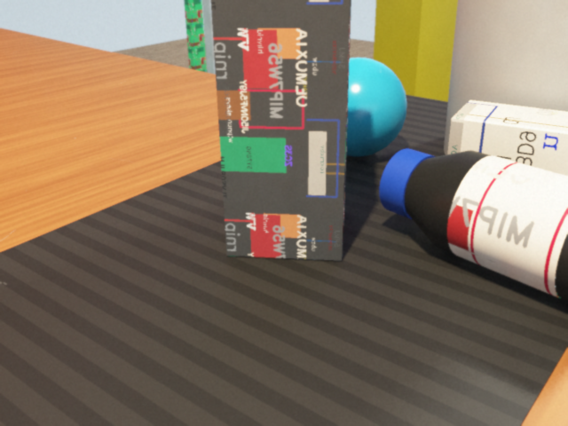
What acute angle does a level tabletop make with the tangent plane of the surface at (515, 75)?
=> 90°.
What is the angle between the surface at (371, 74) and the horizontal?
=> 35°.
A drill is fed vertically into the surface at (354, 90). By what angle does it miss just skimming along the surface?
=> 36°.
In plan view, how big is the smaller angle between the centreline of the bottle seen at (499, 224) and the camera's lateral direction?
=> 47°.
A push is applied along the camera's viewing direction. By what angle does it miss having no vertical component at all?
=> 26°.
